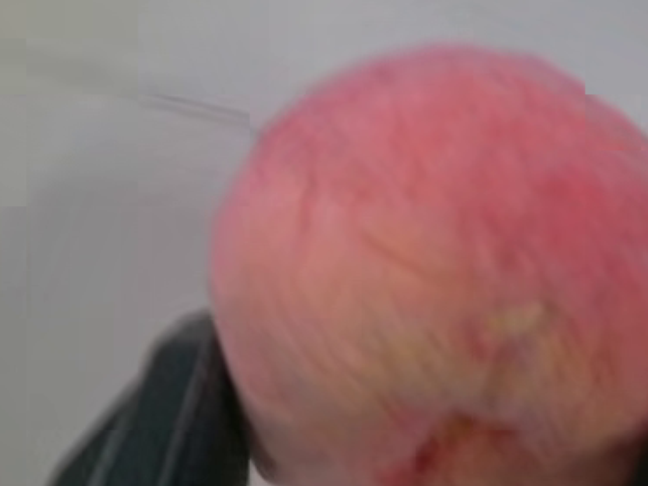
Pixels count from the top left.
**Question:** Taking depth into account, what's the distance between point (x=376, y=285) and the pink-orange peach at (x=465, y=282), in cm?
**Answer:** About 0.8 cm.

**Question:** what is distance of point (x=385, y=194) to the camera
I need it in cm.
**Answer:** About 6.2 cm.

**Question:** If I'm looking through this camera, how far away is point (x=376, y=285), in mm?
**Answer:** About 60 mm.

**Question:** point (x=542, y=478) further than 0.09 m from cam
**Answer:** Nope.

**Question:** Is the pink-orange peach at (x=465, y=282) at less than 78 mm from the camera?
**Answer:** Yep.

